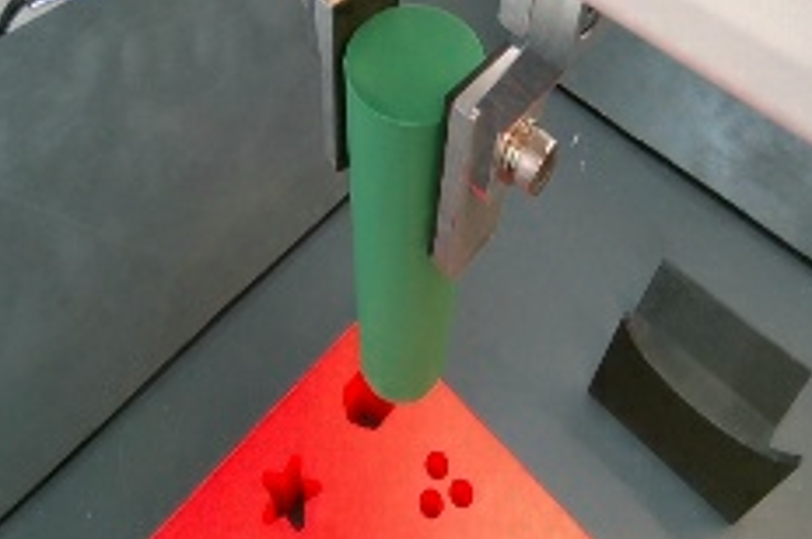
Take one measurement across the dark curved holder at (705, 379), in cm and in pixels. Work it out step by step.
Physical size ≈ 12.0 cm
Opposite edges: (652, 448), (759, 333)
Size in pixels = √((759 − 652)² + (448 − 333)²) = 157 px
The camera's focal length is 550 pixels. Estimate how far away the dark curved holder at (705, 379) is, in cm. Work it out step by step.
Distance from the camera = focal length × physical size ÷ size in pixels = 550 × 12.0 ÷ 157 = 42.0 cm
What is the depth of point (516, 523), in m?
0.333
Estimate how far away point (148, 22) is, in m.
0.420
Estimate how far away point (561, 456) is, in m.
0.408
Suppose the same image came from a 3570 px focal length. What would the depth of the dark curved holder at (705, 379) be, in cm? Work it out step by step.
Distance from the camera = focal length × physical size ÷ size in pixels = 3570 × 12.0 ÷ 157 = 272.9 cm
